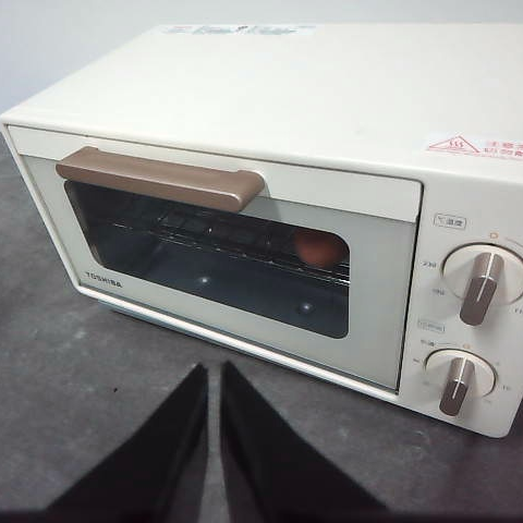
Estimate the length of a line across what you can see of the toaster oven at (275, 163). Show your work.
Physical size ≈ 27.3 cm
Edges: (275, 25), (275, 362)
Size in pixels = 362 - 25 = 337 px
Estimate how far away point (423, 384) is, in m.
0.302
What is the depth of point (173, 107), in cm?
31.7
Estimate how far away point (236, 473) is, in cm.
9.4
